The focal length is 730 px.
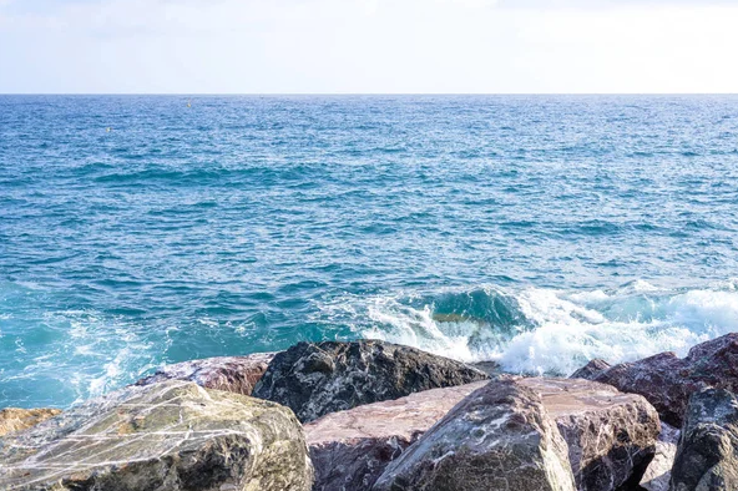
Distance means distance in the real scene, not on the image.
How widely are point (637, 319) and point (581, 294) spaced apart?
197cm

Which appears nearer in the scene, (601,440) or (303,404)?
(601,440)

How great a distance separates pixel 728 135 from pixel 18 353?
70.8 m

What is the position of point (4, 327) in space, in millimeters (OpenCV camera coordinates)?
(-9140, 2047, 18387)

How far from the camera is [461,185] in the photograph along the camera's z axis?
134 feet

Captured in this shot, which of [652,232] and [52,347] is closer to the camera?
[52,347]

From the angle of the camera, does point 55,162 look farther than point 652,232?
Yes

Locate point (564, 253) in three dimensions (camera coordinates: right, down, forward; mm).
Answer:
(6857, 285, 25754)

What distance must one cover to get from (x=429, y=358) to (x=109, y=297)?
44.6ft

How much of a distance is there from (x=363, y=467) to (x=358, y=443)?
0.91 ft

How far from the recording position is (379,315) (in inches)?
760

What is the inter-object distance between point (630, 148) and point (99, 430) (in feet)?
191

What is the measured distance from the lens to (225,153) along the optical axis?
53185 mm

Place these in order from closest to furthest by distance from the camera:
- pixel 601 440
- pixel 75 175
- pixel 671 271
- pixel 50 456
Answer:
pixel 50 456 → pixel 601 440 → pixel 671 271 → pixel 75 175

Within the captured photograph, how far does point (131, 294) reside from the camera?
69.2 feet

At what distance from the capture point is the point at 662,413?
916cm

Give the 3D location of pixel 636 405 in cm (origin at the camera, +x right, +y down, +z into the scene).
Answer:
(275, 165, 752)

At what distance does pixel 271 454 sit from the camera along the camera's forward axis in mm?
5284

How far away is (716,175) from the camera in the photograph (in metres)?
44.7

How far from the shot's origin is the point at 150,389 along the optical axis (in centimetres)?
595

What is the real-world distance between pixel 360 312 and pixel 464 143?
44.6 meters

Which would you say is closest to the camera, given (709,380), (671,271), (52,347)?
(709,380)

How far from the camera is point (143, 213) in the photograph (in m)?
32.4
